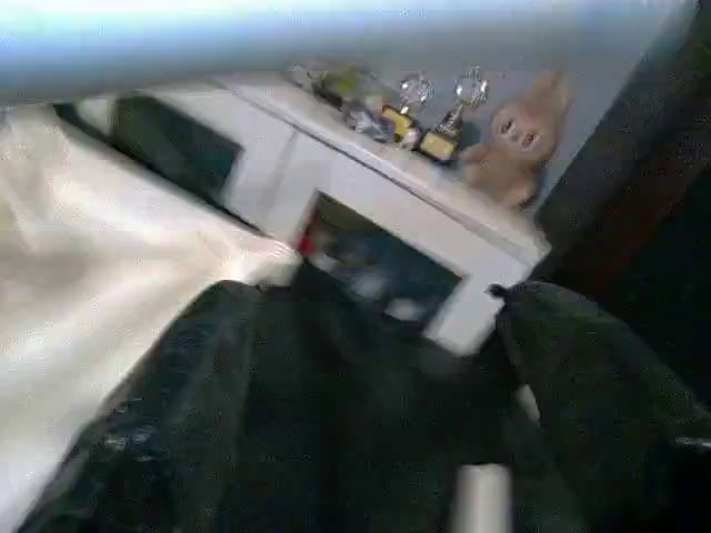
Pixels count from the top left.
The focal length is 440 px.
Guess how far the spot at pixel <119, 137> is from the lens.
30.2 inches
